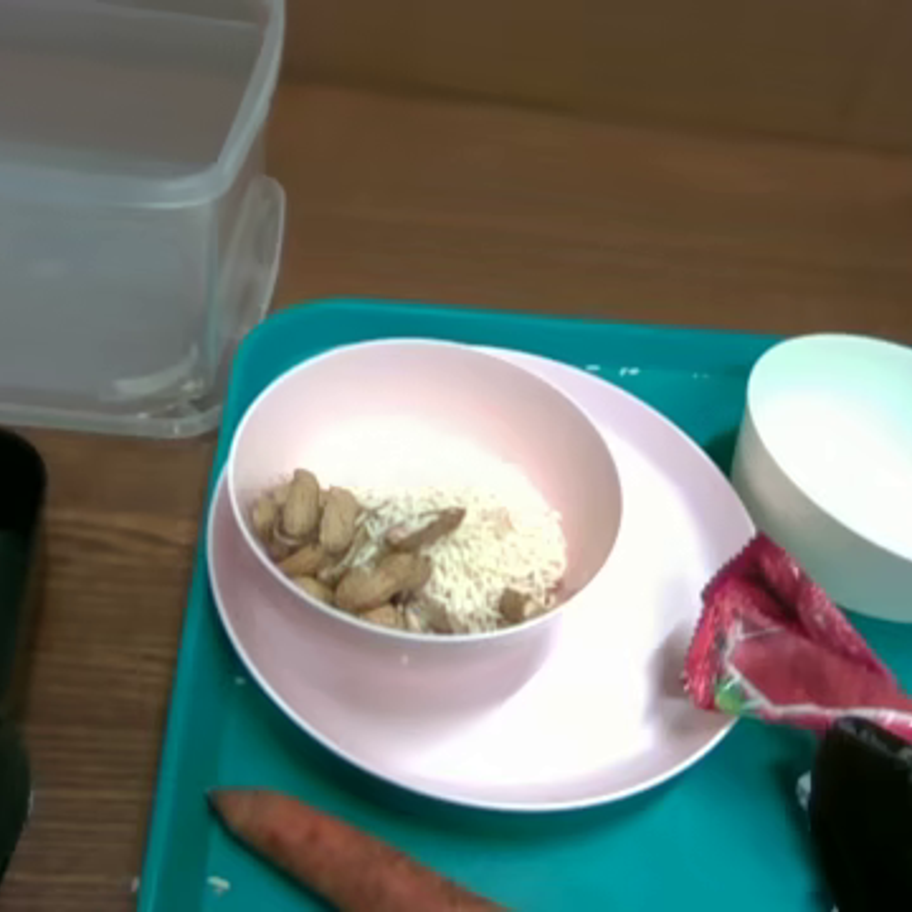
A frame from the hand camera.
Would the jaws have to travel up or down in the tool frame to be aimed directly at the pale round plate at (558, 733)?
down
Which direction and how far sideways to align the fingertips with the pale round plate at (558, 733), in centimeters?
right: 4.1 cm
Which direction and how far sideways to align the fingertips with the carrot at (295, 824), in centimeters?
left: 3.2 cm
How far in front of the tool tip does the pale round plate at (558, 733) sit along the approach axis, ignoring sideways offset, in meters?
about 0.114 m
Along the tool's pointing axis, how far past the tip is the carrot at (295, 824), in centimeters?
about 7.5 cm
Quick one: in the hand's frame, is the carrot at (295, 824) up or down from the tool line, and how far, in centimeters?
down: 10.2 cm
